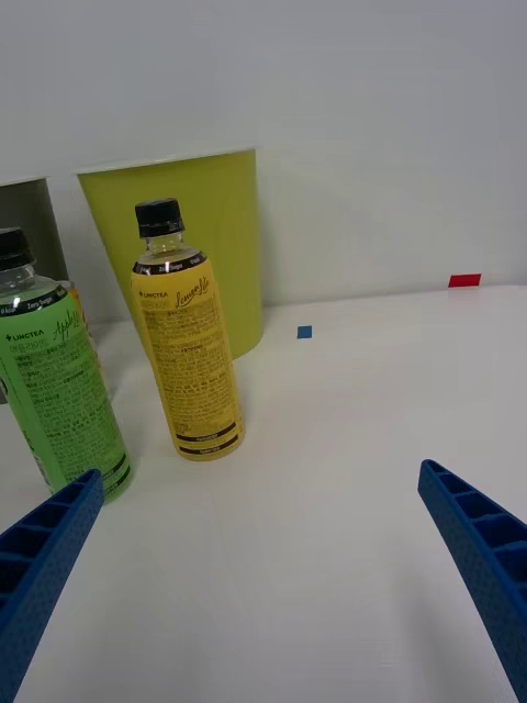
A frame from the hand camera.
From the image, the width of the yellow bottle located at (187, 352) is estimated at 60 mm.
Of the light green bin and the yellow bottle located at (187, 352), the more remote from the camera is the light green bin.
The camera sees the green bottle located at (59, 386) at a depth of 281 mm.
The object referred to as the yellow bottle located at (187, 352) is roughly 207 mm long.
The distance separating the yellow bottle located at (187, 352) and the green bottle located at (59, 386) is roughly 88 mm.
